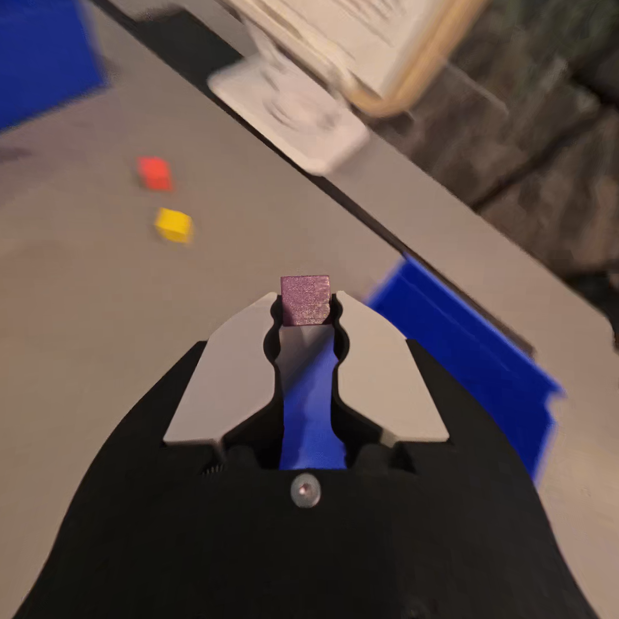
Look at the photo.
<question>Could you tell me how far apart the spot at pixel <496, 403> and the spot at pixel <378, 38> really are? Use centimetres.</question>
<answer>Somewhere around 40.1 centimetres.</answer>
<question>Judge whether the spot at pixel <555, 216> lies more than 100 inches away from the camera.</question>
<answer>no</answer>
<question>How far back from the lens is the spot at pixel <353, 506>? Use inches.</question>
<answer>About 1.9 inches.</answer>
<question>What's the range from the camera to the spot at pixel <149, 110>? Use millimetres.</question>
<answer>Its depth is about 366 millimetres.</answer>
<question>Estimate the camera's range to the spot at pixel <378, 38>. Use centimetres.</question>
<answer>Estimated at 24.8 centimetres.</answer>
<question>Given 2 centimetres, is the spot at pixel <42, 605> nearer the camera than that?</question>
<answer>no</answer>
